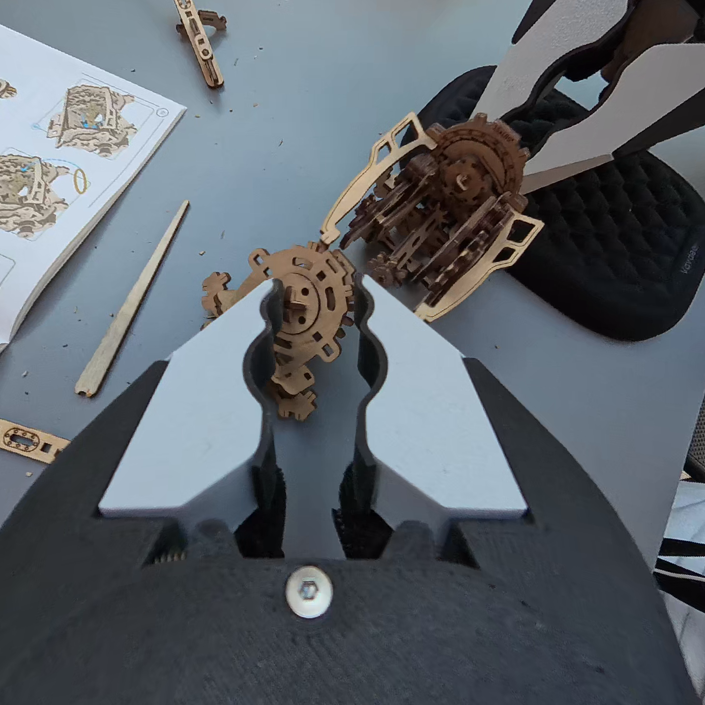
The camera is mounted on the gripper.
Judge whether pixel column 389, row 58 lies more than 50 centimeters away from the camera. (Y/N)
N
How far away from the viewer does the gear plate at column 304, row 304 sit? In centimetres, please.
From where the picture was taken, the gear plate at column 304, row 304 is about 14.8 centimeters away.
Estimate the distance from the camera to pixel column 476, row 214. In centimetres, please.
Pixel column 476, row 214 appears at a camera distance of 15.9 centimeters.
Give me the range from the camera to pixel column 422, row 671. In centimetres, please.
The z-distance from the camera to pixel column 422, row 671 is 4.8 centimeters.
What is the depth value of pixel column 558, row 55? In centimetres, please.
The distance from the camera to pixel column 558, row 55 is 16.2 centimeters.
whether pixel column 379, row 170 is farther from the viewer than pixel column 463, row 4
(Y/N)
N
